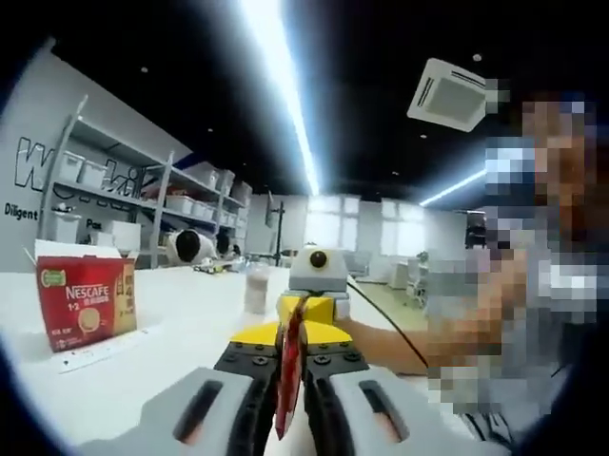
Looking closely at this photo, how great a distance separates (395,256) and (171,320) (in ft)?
17.14

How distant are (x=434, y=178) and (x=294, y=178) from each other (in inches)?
123.69

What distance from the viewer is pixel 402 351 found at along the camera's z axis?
248 mm

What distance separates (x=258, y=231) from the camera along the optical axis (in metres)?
4.97

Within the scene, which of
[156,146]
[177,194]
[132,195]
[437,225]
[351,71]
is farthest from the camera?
[437,225]

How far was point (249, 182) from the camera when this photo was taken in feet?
16.56

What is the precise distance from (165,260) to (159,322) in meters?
2.10

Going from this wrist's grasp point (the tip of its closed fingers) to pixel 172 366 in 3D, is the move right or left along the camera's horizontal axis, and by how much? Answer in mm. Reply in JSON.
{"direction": "left", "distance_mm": 209}

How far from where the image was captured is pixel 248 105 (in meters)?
2.14

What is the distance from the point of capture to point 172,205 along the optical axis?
2.48m

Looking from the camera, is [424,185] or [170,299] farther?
[424,185]

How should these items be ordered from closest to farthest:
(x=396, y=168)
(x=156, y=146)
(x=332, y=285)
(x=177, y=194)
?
(x=332, y=285)
(x=156, y=146)
(x=177, y=194)
(x=396, y=168)

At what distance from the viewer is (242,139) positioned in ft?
9.86

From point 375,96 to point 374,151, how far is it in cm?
130.4

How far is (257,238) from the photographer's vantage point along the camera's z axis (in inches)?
194.19

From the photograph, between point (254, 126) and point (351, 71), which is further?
point (254, 126)

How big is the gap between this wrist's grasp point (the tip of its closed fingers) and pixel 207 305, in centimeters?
58.5

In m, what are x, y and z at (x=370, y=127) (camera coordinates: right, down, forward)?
(0.987, -1.374, 2.336)

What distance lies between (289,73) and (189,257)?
75.56 inches

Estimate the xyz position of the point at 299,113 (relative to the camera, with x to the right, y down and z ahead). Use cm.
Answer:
(2.0, -136.6, 208.8)

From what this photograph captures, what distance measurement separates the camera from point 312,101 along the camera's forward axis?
2.01 metres

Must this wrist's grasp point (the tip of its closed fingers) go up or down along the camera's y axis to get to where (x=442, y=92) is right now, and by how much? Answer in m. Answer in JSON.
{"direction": "up", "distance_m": 1.313}

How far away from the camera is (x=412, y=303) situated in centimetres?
309.4

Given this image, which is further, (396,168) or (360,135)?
(396,168)

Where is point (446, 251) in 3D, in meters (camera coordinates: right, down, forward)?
(4.232, 0.623, 4.515)

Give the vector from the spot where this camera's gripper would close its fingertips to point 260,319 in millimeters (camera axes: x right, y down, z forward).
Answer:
(-108, 218, 423)

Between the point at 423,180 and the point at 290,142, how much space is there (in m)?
2.88
